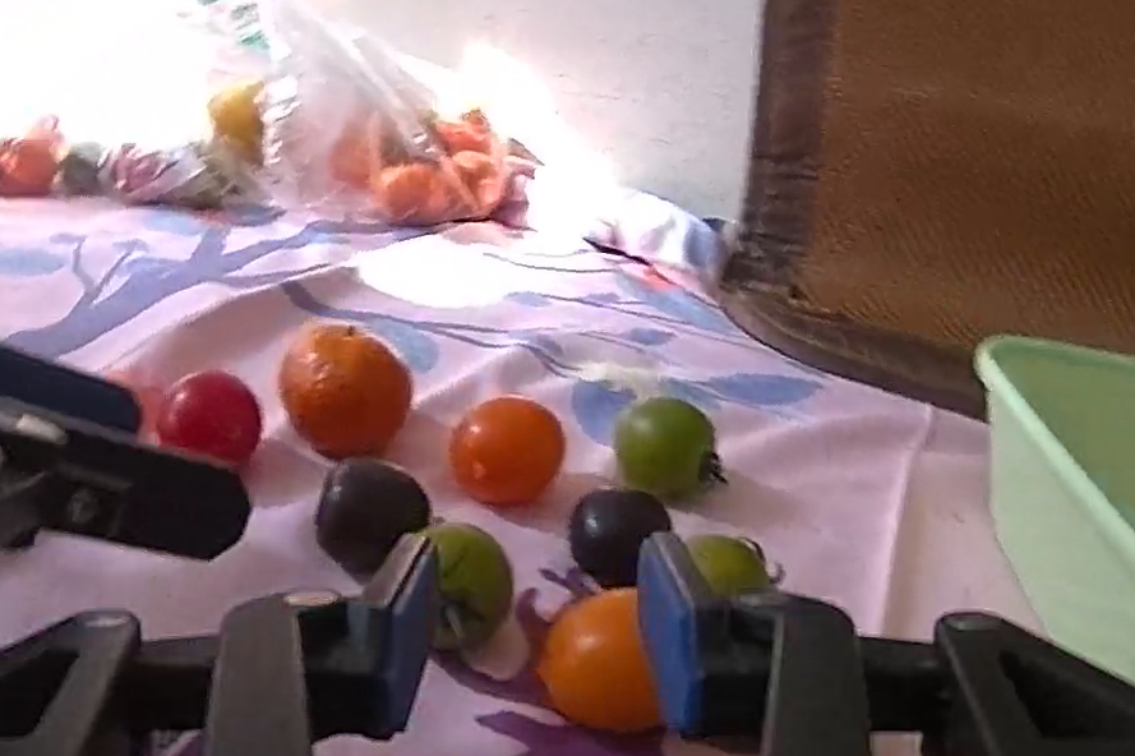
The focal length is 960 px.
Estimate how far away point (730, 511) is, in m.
0.27
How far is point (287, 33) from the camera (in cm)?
46.0
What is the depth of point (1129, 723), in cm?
6.2
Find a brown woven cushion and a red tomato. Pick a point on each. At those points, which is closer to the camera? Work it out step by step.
Brown woven cushion: pixel (1119, 46), depth ≈ 36.7 cm
Red tomato: pixel (211, 415), depth ≈ 24.2 cm
Depths: 24.2 < 36.7
Closer: red tomato
